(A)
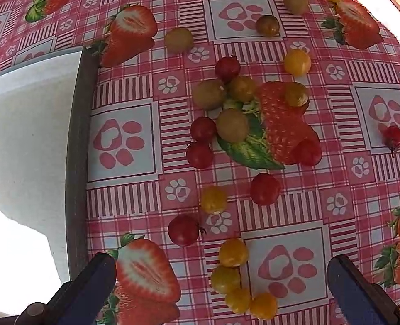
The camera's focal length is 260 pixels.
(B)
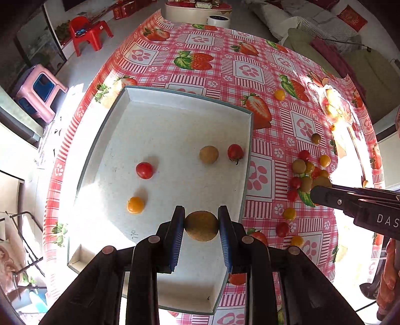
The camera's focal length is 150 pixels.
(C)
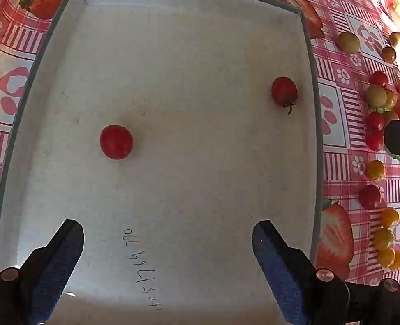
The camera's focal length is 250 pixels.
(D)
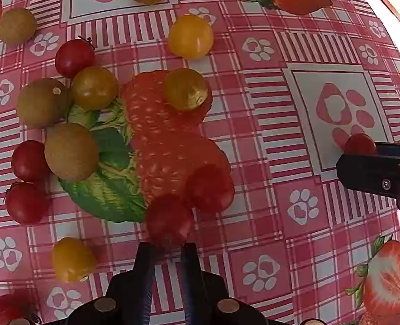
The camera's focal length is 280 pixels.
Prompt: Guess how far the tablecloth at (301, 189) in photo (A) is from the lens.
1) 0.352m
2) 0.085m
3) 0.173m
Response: 3

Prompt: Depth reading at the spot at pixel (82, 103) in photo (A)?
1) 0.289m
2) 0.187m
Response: 2

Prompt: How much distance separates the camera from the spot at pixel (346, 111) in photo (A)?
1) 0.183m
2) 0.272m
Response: 1

